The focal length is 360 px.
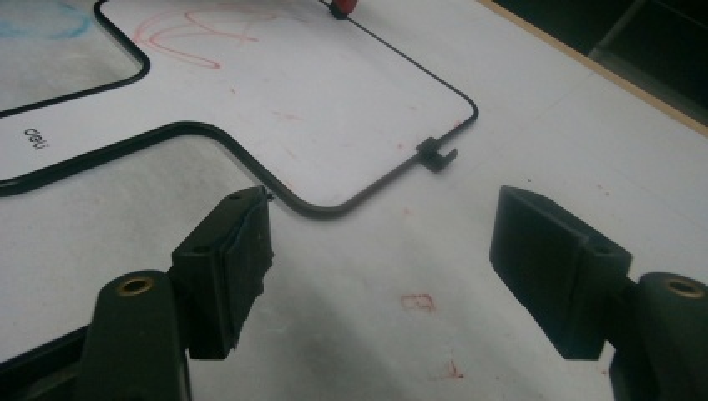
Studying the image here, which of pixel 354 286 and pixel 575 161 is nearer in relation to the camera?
pixel 354 286

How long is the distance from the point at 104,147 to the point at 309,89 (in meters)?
0.109

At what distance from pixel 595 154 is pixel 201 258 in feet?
0.912

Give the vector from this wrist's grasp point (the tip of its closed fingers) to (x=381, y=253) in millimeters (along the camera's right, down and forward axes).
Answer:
(3, 14, 43)

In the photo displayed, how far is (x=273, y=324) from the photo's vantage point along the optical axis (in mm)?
125

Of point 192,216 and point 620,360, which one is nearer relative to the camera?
point 620,360

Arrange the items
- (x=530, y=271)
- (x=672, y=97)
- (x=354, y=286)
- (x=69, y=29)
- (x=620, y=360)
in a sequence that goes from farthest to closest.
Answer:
(x=672, y=97) → (x=69, y=29) → (x=354, y=286) → (x=530, y=271) → (x=620, y=360)

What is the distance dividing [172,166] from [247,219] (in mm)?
93

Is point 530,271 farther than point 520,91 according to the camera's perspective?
No

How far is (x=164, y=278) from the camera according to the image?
69 mm

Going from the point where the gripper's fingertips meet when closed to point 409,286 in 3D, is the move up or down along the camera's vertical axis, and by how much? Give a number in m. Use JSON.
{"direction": "down", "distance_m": 0.027}

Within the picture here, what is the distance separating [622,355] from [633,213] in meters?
0.201

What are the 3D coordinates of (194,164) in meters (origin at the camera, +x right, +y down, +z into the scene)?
(-0.070, -0.016, 0.160)

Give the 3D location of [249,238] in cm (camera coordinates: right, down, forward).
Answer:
(-2.4, 0.9, 8.5)

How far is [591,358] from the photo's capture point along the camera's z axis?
0.076 m

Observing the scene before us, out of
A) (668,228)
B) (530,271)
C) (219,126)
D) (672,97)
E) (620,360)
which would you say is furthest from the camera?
(672,97)

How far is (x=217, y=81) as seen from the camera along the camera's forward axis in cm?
19.5

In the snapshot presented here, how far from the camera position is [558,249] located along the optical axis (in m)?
0.078

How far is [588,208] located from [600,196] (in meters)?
0.020

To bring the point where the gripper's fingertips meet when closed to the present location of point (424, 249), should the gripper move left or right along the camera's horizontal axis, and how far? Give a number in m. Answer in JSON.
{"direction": "right", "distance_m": 0.023}

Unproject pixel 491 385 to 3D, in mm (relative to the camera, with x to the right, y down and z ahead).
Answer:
(51, 67, 131)

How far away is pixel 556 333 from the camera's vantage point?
78mm

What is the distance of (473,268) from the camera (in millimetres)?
163

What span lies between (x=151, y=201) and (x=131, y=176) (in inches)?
0.63

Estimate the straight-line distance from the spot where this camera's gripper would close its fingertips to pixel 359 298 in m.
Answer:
0.040

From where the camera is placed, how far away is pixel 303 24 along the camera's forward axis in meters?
0.260

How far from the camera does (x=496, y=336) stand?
0.144 metres
